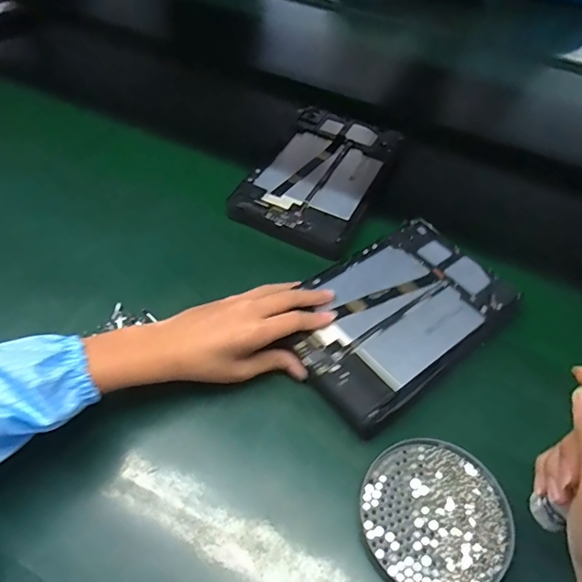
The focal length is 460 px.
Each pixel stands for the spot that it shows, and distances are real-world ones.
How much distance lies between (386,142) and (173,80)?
0.69m

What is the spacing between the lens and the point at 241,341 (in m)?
0.40

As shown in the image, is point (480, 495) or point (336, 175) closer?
point (480, 495)

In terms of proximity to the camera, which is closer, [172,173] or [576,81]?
[172,173]

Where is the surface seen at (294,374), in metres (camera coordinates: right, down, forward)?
(0.003, 0.078, 0.433)

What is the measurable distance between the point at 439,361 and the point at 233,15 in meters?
0.99

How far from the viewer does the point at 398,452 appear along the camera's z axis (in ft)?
1.29

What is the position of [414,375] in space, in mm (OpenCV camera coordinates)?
(109, 75, 410)

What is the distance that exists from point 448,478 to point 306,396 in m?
0.14

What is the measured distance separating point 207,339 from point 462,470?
0.24 meters

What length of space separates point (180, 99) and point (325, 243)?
0.79 metres

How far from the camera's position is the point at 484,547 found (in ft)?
1.14

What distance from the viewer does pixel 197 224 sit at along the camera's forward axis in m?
0.59

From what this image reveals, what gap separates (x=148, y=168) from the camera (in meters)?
0.59

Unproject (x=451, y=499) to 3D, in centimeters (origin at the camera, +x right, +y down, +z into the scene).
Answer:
(12.8, 16.6, 37.0)

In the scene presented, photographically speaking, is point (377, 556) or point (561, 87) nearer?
point (377, 556)

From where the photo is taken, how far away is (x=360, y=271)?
0.49 meters

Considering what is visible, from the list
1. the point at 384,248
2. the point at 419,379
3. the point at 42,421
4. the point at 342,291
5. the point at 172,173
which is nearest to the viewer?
the point at 42,421

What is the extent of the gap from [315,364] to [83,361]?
0.19 meters

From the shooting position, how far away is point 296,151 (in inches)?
24.90

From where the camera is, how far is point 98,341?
0.38m

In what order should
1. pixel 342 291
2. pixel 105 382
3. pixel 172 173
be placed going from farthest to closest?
pixel 172 173 > pixel 342 291 > pixel 105 382

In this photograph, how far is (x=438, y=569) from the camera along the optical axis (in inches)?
13.38
